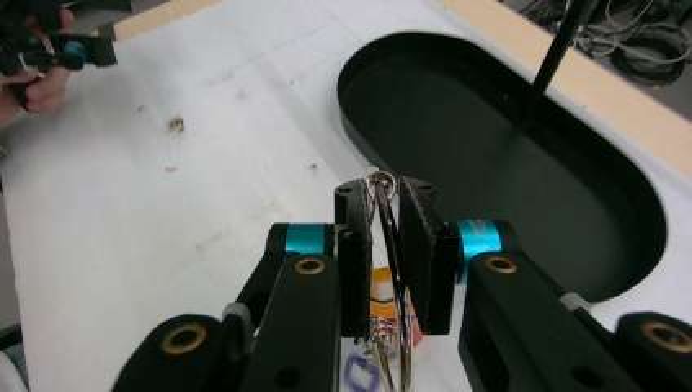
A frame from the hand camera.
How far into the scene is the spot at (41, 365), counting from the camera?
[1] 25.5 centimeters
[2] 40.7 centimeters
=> 1
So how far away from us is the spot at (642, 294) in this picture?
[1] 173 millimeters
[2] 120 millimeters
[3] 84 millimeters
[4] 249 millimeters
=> 4
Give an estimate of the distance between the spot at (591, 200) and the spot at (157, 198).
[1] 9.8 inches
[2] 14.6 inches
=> 2
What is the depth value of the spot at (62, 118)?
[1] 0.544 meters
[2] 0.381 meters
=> 2
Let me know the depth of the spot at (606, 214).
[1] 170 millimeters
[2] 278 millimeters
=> 2
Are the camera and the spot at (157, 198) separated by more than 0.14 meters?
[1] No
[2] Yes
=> 2
